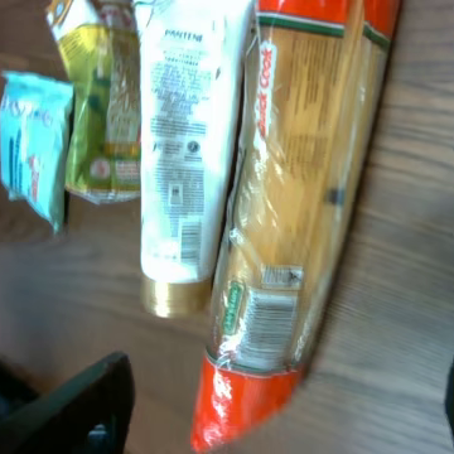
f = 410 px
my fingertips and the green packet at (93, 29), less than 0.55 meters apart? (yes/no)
yes
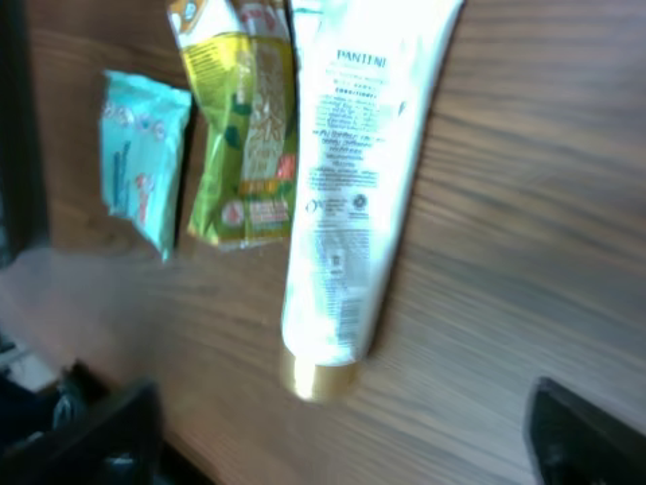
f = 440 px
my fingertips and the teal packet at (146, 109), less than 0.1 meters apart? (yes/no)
no
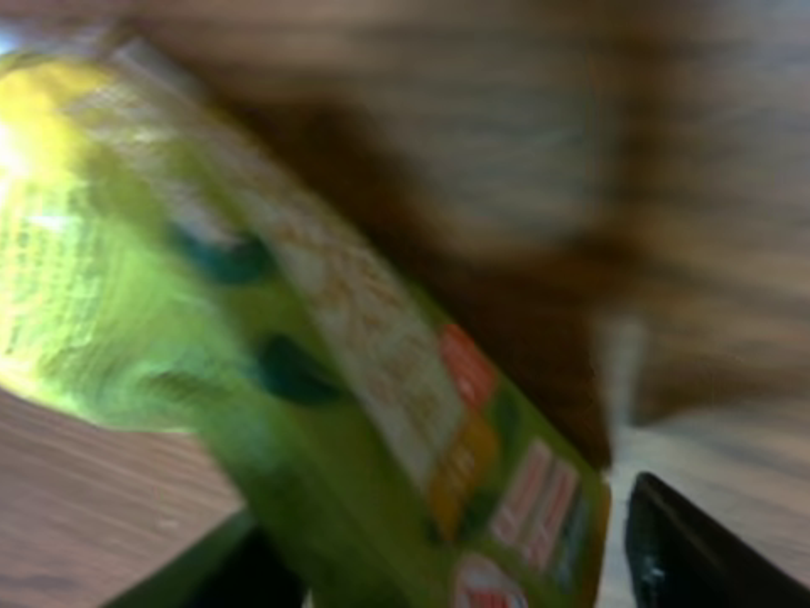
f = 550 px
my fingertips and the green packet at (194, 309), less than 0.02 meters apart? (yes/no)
no
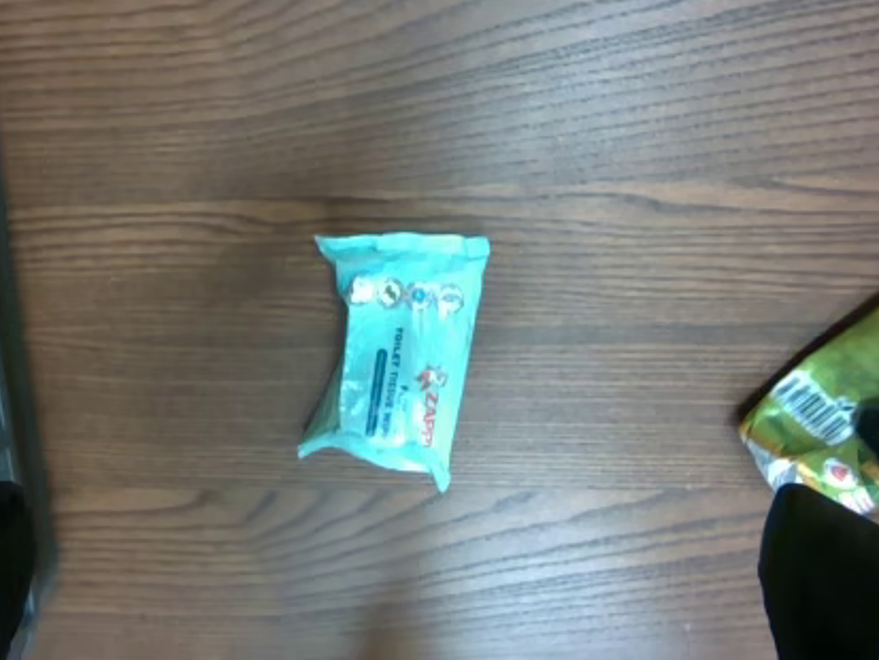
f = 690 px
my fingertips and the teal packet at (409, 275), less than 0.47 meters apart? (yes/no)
yes
